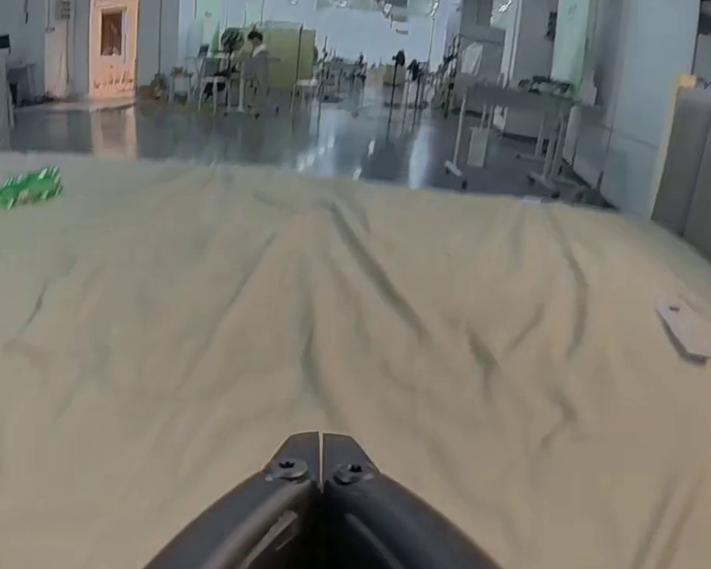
Relative to the camera, pixel (44, 182) sits at a depth of 0.72 metres.
Relative to the camera, pixel (451, 354) sits at a depth of 0.44 metres.
Relative to the camera, pixel (29, 513) sits at a depth of 0.21 metres.
Relative to the camera, pixel (125, 101) sits at a depth of 5.76 metres.
Relative to the camera, pixel (5, 58) sits at a depth of 1.91 metres.
Relative to the camera, pixel (256, 64) sits at a depth of 5.60 metres.
The z-distance from the camera to pixel (602, 158) is 3.21 metres.
The distance separating pixel (451, 354) and pixel (256, 64) is roughly 6.23 metres.
